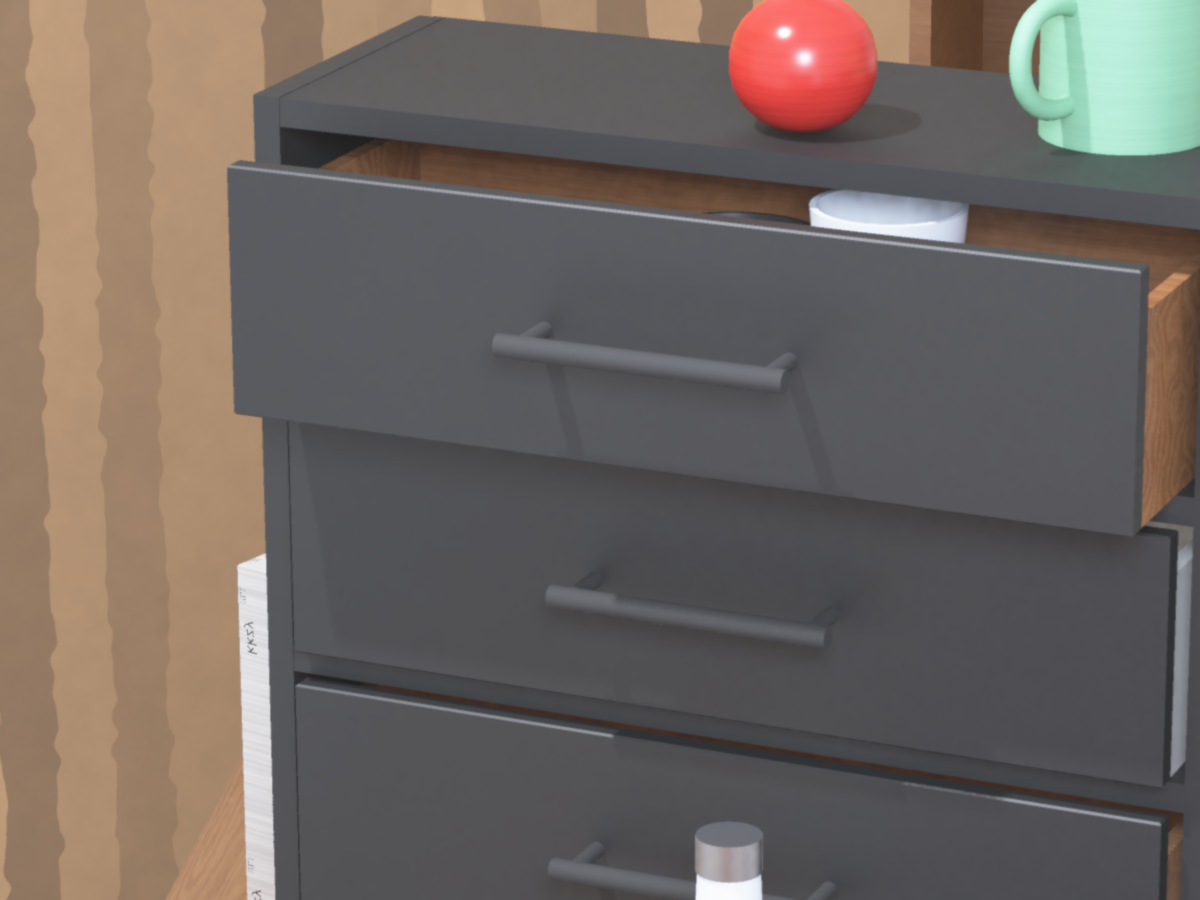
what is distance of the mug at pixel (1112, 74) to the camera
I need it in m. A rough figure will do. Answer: 2.3 metres
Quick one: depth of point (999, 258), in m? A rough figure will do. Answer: 2.2 metres
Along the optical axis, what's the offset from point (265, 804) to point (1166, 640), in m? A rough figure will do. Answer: -0.6 metres
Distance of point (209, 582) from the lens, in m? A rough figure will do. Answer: 5.1 metres
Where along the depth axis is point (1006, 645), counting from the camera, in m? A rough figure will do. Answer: 2.3 metres
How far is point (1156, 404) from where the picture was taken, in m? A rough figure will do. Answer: 2.2 metres
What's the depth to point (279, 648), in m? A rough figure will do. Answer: 2.5 metres
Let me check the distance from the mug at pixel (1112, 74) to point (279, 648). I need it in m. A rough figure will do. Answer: 0.5 metres
